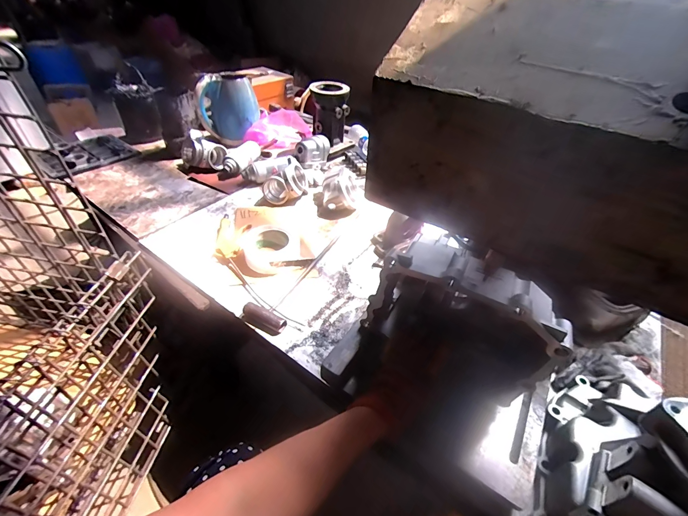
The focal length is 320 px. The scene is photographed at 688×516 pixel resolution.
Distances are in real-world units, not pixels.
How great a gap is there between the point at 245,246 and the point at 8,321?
0.753m

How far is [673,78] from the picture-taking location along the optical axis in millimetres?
183

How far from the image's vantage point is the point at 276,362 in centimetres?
90.1

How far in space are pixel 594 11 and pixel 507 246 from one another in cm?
16.4

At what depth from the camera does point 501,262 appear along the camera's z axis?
35.6 cm

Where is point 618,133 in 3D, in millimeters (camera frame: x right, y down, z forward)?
(151, -69, 178)

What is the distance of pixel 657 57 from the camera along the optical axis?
19.1 centimetres

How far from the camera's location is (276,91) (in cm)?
129.4

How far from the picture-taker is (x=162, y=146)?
1122 millimetres

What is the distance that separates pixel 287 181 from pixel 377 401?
612mm

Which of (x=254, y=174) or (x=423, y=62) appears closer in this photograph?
(x=423, y=62)

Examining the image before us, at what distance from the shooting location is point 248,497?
0.279m

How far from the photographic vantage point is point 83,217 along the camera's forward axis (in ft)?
4.394

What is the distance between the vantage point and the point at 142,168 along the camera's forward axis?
100.0cm

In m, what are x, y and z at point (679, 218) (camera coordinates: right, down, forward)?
(0.193, -0.023, 0.185)

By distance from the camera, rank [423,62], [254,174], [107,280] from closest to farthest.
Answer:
[423,62] < [107,280] < [254,174]

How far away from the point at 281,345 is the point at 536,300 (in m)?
0.397

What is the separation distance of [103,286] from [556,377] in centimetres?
81.1

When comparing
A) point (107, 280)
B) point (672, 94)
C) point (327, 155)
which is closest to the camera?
point (672, 94)

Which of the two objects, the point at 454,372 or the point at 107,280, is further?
the point at 107,280

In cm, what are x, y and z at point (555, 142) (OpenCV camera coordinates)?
(12.9, -7.0, 19.7)

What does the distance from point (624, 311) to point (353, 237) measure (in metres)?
0.538

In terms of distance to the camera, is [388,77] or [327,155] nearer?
[388,77]
